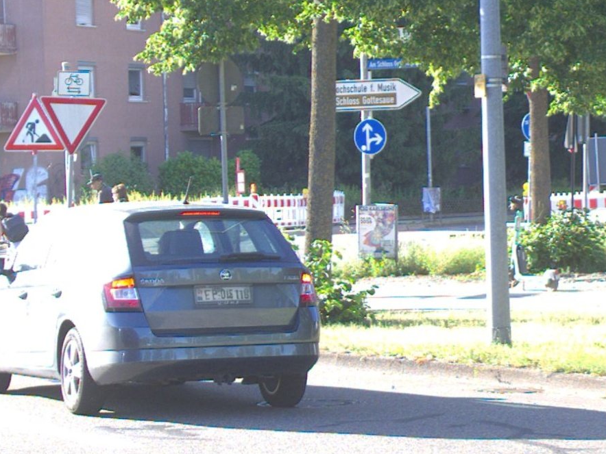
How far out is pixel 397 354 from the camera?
64.7 feet

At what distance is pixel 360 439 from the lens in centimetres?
1376

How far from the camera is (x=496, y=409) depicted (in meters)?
15.6

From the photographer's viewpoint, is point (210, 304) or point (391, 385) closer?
point (210, 304)

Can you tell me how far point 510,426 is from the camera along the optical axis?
47.3 ft

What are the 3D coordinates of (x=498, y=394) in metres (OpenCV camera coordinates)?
(1.40, 1.19, 16.78)

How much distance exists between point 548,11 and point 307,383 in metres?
7.95

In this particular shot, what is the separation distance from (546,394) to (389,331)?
496 centimetres

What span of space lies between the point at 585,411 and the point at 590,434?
5.06 ft

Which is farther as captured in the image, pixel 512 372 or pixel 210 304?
pixel 512 372

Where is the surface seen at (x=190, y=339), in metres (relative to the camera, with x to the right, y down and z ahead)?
(-0.72, 0.72, 15.12)

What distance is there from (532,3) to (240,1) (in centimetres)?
539

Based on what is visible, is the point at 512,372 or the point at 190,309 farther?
the point at 512,372

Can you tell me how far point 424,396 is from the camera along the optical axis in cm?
1673

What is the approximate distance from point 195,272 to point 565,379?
3.65m

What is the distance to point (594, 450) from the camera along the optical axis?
12993 mm

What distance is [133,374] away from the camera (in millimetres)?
15345

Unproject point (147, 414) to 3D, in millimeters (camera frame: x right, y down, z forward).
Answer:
(-1033, 1238, 15633)

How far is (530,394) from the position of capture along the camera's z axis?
16.7 meters

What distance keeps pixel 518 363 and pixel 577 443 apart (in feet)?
16.0

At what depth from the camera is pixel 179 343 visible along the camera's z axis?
15.1 m
